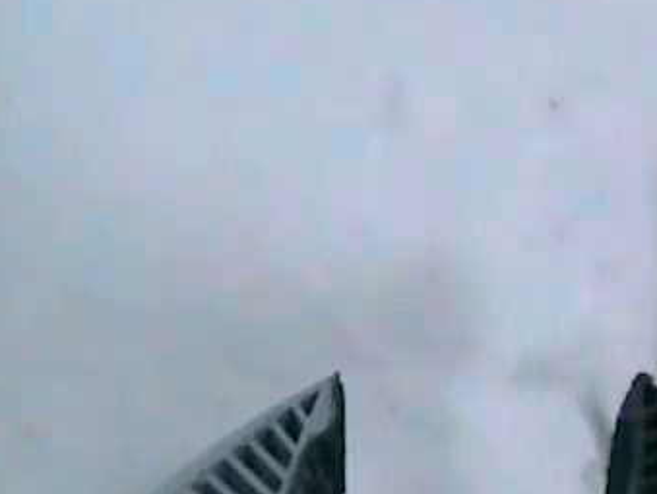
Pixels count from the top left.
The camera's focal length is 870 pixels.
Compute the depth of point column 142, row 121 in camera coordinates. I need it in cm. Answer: 17.0 centimetres
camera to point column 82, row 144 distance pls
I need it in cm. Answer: 17.1 centimetres
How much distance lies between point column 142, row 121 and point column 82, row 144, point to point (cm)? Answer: 1.2 centimetres
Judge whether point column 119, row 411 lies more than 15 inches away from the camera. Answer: nope
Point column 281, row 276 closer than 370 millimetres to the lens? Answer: yep
